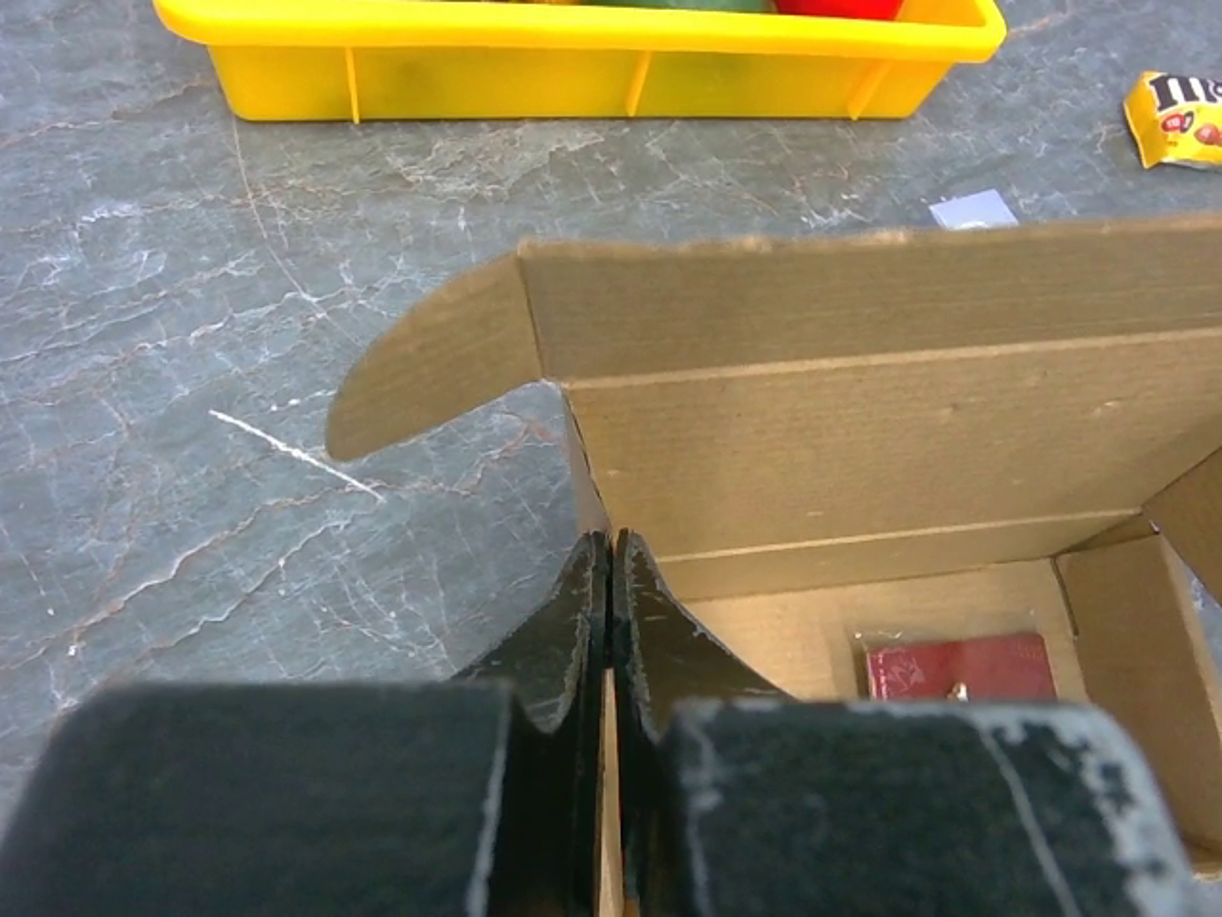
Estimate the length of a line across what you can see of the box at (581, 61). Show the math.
Actual size ~ 34.0 cm
Opposite edges: (214, 61), (976, 61)
Size in the image = 976 - 214 = 762 px
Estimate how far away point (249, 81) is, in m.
0.291
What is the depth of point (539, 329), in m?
0.121
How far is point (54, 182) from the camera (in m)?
0.284
